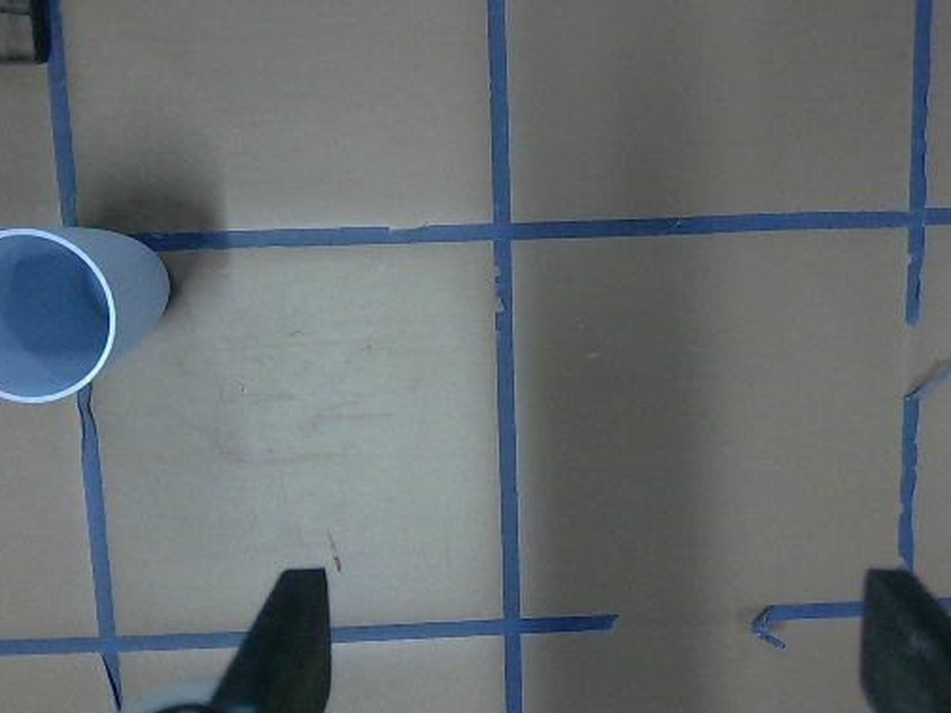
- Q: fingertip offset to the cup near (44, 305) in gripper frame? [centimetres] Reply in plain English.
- 26.9 centimetres to the left, 0.7 centimetres up and 30.7 centimetres forward in the hand's frame.
